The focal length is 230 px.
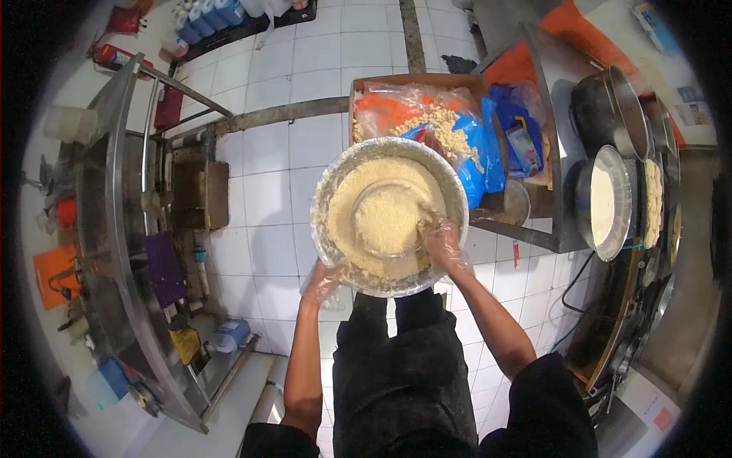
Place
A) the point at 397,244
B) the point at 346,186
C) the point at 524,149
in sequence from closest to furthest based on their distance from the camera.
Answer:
the point at 397,244, the point at 346,186, the point at 524,149

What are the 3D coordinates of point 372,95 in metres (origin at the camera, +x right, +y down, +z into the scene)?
(-0.001, -0.395, 0.601)

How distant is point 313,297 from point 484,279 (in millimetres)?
1268

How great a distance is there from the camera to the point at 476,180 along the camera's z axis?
0.629 meters

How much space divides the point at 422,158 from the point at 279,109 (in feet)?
3.656

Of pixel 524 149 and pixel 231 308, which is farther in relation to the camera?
pixel 231 308

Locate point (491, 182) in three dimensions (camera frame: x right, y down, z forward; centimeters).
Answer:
(36.1, -14.7, 64.0)

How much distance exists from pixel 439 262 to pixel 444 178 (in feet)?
0.682

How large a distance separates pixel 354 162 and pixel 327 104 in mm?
938

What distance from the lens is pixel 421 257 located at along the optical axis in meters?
0.559

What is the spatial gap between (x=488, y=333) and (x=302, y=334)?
35.6cm

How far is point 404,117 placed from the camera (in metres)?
0.602

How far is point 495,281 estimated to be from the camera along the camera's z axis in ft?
4.464

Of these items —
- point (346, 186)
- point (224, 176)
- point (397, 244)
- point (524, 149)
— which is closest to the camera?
point (397, 244)

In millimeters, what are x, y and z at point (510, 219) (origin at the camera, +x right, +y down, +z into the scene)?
(644, -52, 962)

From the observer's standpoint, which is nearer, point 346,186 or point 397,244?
point 397,244

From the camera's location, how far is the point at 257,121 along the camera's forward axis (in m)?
1.178

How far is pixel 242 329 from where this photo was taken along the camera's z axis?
3.908 feet

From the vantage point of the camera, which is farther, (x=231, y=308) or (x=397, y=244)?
(x=231, y=308)

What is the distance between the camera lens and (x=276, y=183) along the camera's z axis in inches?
48.30

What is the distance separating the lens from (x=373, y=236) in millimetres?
494

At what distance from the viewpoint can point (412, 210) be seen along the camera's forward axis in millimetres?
482

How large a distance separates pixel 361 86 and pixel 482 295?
0.633 meters
